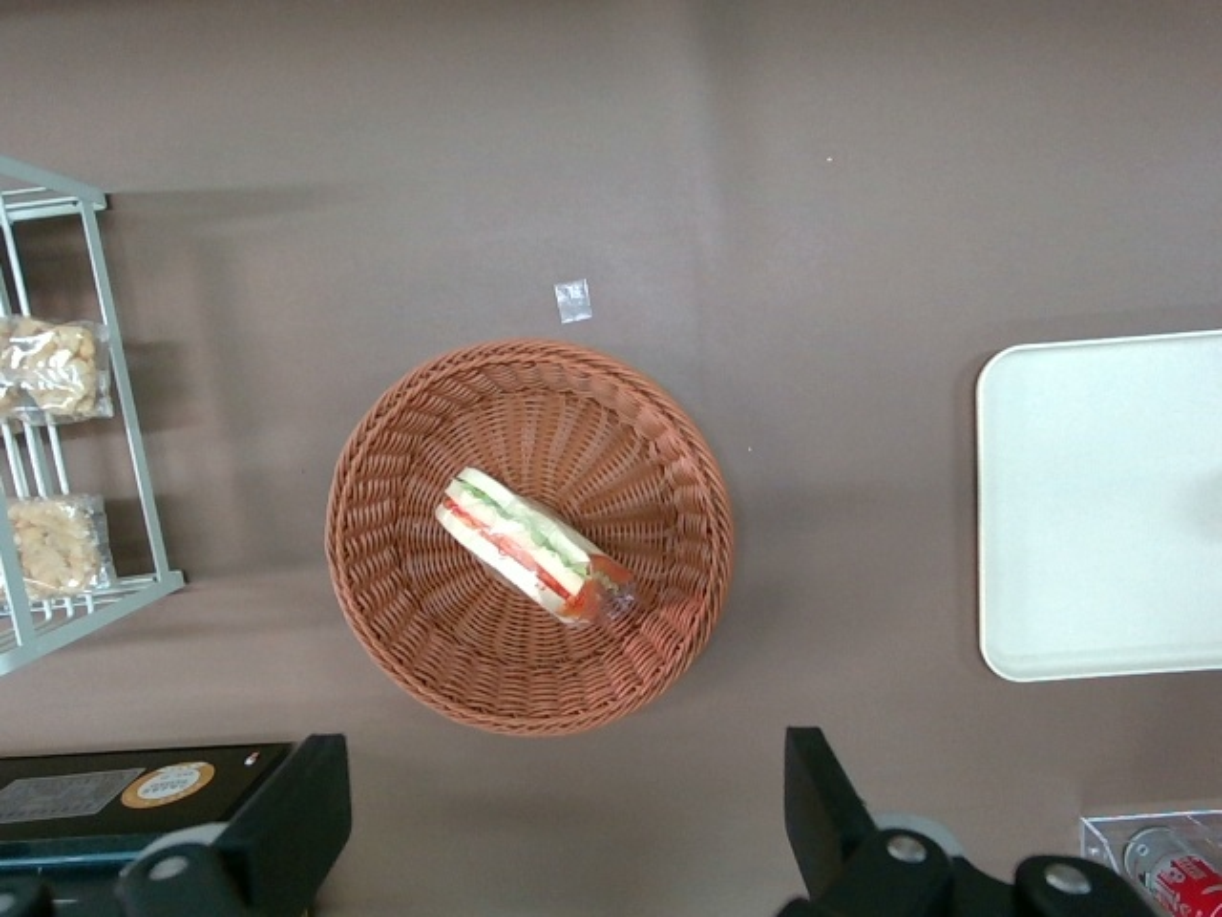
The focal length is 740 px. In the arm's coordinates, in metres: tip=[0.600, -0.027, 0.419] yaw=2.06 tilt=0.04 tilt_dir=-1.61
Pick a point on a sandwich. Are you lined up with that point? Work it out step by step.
Sandwich: pixel (531, 545)
Spot straight below the gripper: (615, 460)
Error right in the image ≈ -0.053 m
Error up in the image ≈ -0.045 m
Image right, in the arm's axes = (cos(yaw), sin(yaw)) = (cos(2.06), sin(2.06)) = (-0.470, 0.883)
Image up, in the arm's axes = (-sin(yaw), cos(yaw)) = (-0.883, -0.470)
Move = error right × image right + error up × image up = -0.053 × (-0.470, 0.883) + (-0.045) × (-0.883, -0.470) = (0.065, -0.026) m
New position = tip + move = (0.600, -0.027) + (0.065, -0.026) = (0.665, -0.053) m
Distance to move = √(0.065² + (-0.026)²) = 0.070 m
Lined up (within 0.02 m)? 0.070 ≥ 0.02, so no
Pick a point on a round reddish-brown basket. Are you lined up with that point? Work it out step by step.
Round reddish-brown basket: pixel (392, 612)
Spot straight below the gripper: (615, 460)
Error right in the image ≈ -0.172 m
Error up in the image ≈ -0.115 m
Image right, in the arm's axes = (cos(yaw), sin(yaw)) = (cos(2.06), sin(2.06)) = (-0.470, 0.883)
Image up, in the arm's axes = (-sin(yaw), cos(yaw)) = (-0.883, -0.470)
Move = error right × image right + error up × image up = -0.172 × (-0.470, 0.883) + (-0.115) × (-0.883, -0.470) = (0.182, -0.098) m
New position = tip + move = (0.600, -0.027) + (0.182, -0.098) = (0.782, -0.125) m
Distance to move = √(0.182² + (-0.098)²) = 0.207 m
Lined up (within 0.02 m)? 0.207 ≥ 0.02, so no
